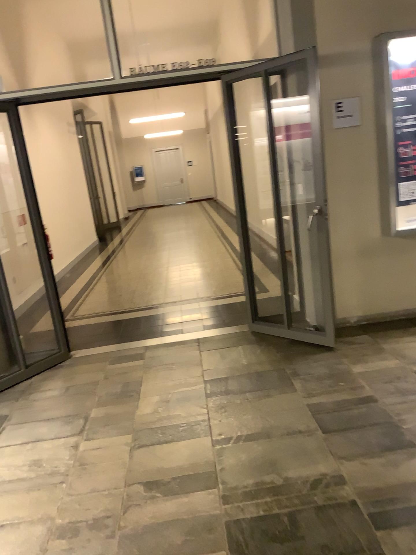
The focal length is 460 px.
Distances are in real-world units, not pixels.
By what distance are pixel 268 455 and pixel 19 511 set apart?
1.23 metres

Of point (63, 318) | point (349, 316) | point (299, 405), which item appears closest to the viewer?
point (299, 405)

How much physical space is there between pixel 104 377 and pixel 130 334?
894 millimetres

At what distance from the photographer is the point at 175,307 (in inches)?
192

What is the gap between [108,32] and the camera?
3.54 metres

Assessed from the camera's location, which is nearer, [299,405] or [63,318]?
[299,405]

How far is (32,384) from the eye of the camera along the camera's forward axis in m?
3.53

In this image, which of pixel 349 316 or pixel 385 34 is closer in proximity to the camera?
pixel 385 34

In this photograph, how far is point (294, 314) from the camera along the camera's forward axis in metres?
3.78

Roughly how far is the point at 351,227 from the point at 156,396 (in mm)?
2044

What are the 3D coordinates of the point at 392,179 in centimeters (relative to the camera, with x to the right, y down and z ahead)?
(146, -72, 364)

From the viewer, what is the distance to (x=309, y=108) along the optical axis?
3490 mm

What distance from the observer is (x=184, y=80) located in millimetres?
3707

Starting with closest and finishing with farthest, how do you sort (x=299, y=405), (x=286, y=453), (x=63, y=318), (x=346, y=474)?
1. (x=346, y=474)
2. (x=286, y=453)
3. (x=299, y=405)
4. (x=63, y=318)

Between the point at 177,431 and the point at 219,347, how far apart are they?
1204 mm

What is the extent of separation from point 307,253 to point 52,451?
216 cm

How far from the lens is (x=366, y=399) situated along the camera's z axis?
2742mm

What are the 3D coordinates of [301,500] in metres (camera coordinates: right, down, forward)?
(0.41, 1.00, 2.02)

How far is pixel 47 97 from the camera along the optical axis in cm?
365

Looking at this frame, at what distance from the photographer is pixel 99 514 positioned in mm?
2098

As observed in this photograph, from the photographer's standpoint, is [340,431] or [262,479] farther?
[340,431]

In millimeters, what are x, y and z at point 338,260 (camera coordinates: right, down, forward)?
(1083, -93, 3828)

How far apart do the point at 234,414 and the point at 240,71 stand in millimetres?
2571
